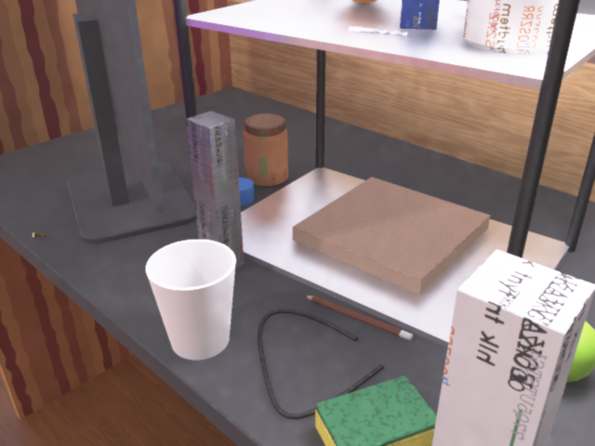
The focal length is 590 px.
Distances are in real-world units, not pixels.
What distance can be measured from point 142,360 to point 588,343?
0.458 metres

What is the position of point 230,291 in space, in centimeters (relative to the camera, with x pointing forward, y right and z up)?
(59.3, -6.8, -6.9)

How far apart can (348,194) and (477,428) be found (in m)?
0.475

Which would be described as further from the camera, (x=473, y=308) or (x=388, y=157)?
(x=388, y=157)

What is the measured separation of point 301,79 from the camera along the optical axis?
1.254 meters

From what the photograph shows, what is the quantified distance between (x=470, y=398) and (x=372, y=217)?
15.81 inches

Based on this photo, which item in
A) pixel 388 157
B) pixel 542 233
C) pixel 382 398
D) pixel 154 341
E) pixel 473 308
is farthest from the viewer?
pixel 388 157

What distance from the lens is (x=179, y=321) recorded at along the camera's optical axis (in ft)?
1.912

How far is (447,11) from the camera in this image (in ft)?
2.256

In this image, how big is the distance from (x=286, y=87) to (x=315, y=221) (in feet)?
1.894

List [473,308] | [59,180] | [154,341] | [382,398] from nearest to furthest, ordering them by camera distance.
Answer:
[473,308] < [382,398] < [154,341] < [59,180]

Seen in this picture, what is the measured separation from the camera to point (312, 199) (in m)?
0.906

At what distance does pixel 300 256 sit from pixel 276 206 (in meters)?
0.141

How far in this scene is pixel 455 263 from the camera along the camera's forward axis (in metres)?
0.753

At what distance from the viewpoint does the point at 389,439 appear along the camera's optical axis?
0.493m

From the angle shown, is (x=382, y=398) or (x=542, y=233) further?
(x=542, y=233)

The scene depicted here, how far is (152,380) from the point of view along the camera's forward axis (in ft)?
4.666

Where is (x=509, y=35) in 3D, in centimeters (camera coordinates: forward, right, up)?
(51.0, 18.4, 16.3)

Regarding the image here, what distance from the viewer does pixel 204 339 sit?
0.600 m

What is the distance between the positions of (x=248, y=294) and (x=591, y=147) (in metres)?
0.456

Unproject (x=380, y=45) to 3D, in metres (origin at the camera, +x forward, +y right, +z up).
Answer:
(0.550, 0.078, 0.166)

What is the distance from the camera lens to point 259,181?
948mm

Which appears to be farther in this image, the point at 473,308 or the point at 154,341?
the point at 154,341
